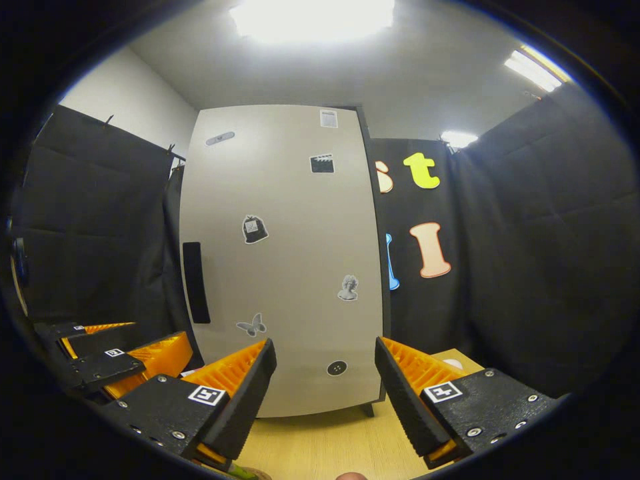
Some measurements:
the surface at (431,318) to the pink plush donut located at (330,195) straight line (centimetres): Can't see any pink plush donut
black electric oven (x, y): Not found
shallower of the surface at (376,321) and the surface at (475,291): surface at (376,321)
the surface at (293,311) ↔ the black vertical handle located at (195,283) distance (centimetres): 16.7
depth to the surface at (392,148) (centimetres): 114.1
